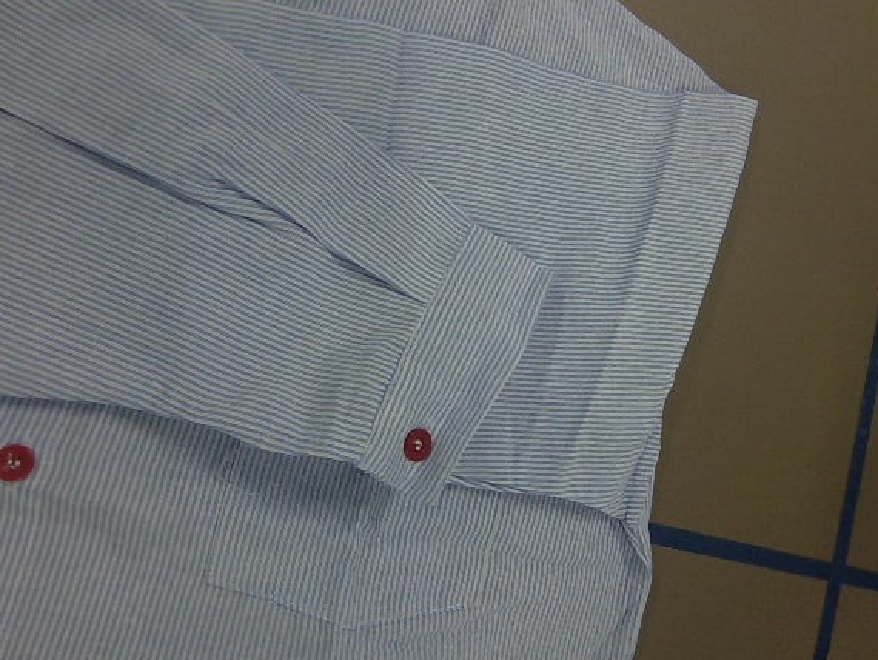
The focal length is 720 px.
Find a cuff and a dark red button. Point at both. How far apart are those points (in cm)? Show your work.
Cuff: pixel (467, 344), depth ≈ 31.2 cm
Dark red button: pixel (419, 440), depth ≈ 29.1 cm
Gap across the image ≈ 4.2 cm
Depth gap = 31.2 − 29.1 = 2.1 cm
Distance = √(gap across the image² + depth gap²) = √(4.2² + 2.1²) = 4.7 cm
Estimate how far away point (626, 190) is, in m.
0.348
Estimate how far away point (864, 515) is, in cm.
39.9
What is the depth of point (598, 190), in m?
0.344
